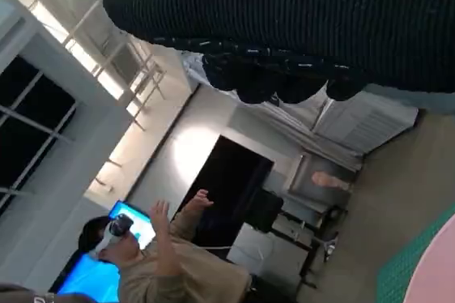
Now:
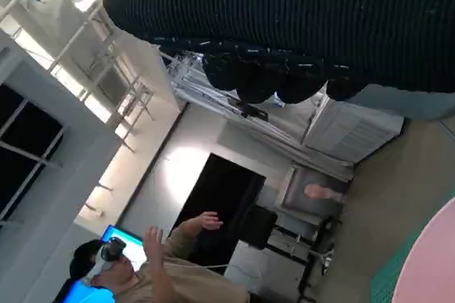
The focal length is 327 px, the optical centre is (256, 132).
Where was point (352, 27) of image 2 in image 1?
on the gripper
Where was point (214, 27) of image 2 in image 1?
moved
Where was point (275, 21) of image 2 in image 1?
moved
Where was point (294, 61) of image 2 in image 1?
on the gripper
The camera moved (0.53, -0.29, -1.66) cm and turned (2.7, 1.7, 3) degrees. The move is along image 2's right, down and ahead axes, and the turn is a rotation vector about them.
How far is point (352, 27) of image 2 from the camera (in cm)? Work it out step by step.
In image 1: it moves with the camera, so can't triangulate
Estimated depth: about 7.3 cm
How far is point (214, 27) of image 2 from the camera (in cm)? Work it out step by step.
In image 1: it moved, so can't triangulate
Estimated depth: about 8.5 cm
